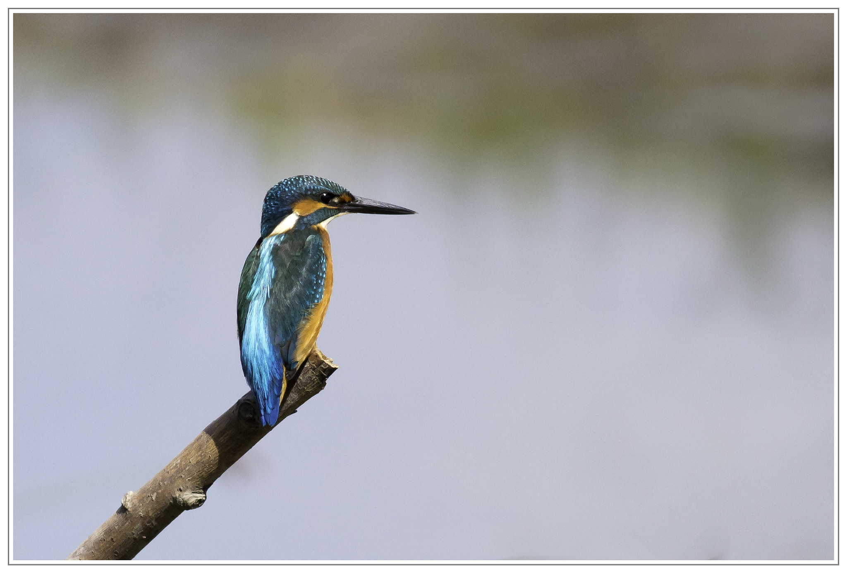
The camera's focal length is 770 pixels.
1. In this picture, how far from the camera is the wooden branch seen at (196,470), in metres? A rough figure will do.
0.37 metres
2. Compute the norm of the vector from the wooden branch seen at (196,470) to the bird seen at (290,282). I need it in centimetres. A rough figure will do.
11 centimetres
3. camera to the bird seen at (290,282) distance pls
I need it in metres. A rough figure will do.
0.41 metres
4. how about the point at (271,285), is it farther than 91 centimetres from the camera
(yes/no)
no
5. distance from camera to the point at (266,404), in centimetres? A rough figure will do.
37 centimetres
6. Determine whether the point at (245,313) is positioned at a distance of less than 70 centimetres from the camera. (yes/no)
yes
